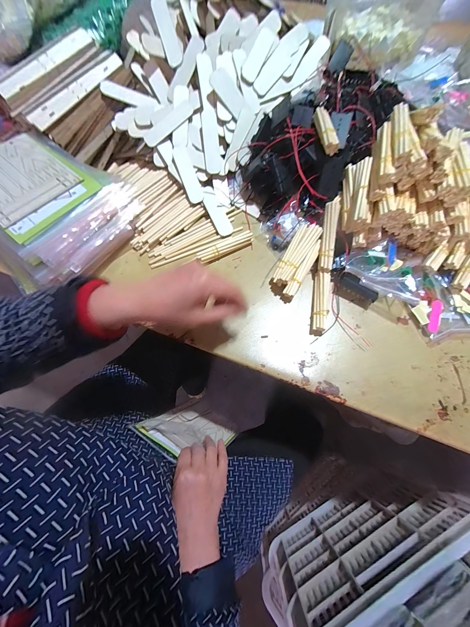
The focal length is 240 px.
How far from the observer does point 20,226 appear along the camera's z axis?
332mm

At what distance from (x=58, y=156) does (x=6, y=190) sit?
0.317 ft

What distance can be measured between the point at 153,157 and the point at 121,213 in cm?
14.4

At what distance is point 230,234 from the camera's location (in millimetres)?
430

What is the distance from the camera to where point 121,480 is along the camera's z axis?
21.5cm

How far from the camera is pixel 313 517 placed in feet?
1.954

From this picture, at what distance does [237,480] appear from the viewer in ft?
1.440

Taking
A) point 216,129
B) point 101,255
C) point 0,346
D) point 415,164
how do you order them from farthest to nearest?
point 216,129 → point 101,255 → point 415,164 → point 0,346

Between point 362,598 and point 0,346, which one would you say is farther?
point 362,598

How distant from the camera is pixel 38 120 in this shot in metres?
0.404

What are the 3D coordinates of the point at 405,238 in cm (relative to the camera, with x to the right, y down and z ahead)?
(27.6, -12.1, 38.6)

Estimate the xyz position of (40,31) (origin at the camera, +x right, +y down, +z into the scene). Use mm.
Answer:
(-439, -636, 537)

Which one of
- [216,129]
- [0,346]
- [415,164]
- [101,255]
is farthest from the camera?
[216,129]

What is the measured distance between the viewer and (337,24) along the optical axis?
511 mm

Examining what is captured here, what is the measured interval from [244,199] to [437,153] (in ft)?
0.946

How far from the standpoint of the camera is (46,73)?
1.363 ft

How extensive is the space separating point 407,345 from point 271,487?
34.6 centimetres

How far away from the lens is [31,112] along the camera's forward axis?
1.314 feet

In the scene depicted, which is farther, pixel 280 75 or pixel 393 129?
pixel 280 75

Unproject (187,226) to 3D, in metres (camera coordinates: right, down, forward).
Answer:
(-0.087, -0.160, 0.437)

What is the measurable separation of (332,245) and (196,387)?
68.6 cm

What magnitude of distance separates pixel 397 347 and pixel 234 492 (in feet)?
1.215

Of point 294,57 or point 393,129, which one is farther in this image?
point 294,57
